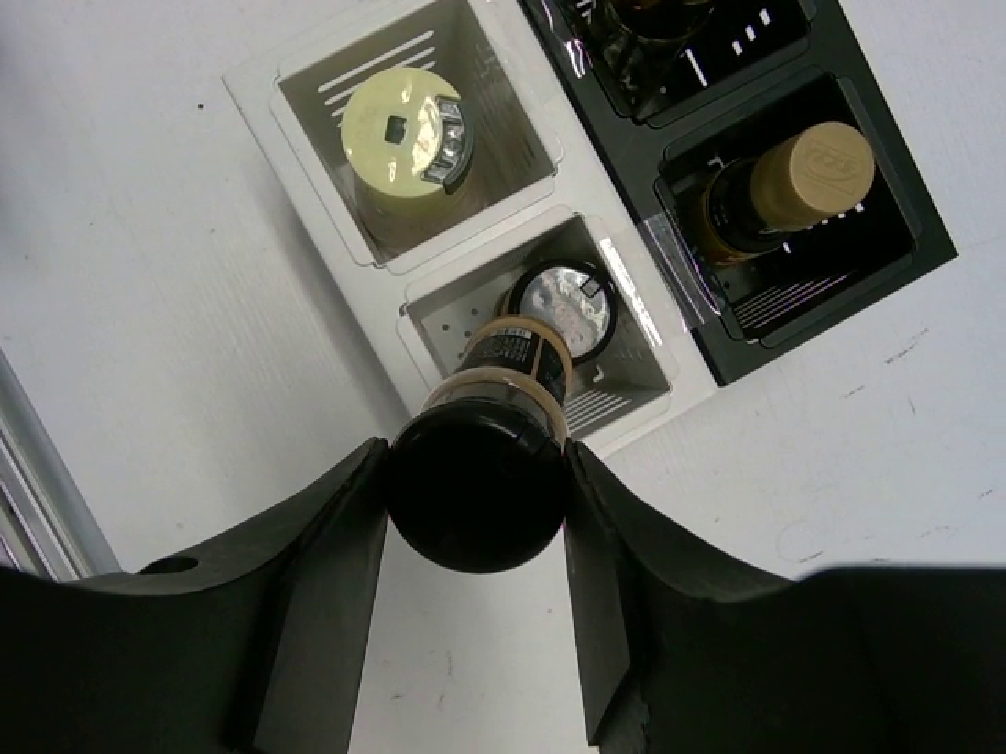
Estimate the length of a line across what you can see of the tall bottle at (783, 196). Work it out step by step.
Real span: about 2.7 cm
Opposite edges: (765, 154), (799, 230)
Apparent span = sqrt((799 - 765)^2 + (230 - 154)^2) = 83 px
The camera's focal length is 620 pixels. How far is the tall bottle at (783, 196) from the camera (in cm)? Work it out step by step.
Depth = focal length * real span / apparent span = 620 * 2.7 / 83 = 20.2 cm
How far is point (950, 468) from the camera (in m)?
0.380
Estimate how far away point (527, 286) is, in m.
0.227
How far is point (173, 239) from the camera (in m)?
0.342
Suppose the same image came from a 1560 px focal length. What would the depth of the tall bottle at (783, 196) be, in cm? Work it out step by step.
Depth = focal length * real span / apparent span = 1560 * 2.7 / 83 = 50.7 cm
